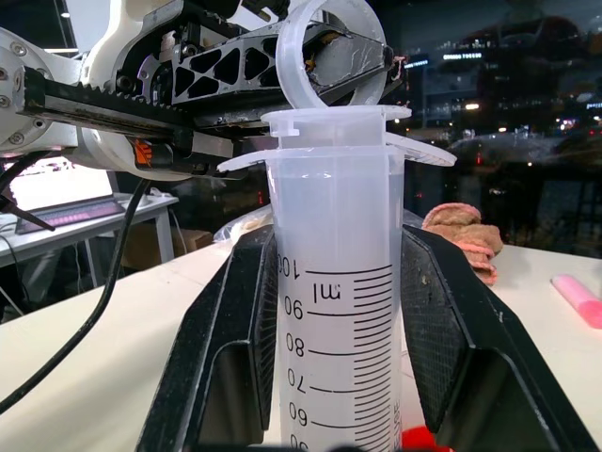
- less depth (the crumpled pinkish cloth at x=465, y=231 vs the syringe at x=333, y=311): The syringe.
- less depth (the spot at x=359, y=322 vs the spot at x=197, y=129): The spot at x=359, y=322.
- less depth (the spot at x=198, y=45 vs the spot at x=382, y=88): The spot at x=382, y=88.
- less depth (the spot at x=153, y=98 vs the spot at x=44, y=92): The spot at x=44, y=92.
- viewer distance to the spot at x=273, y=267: 84mm.
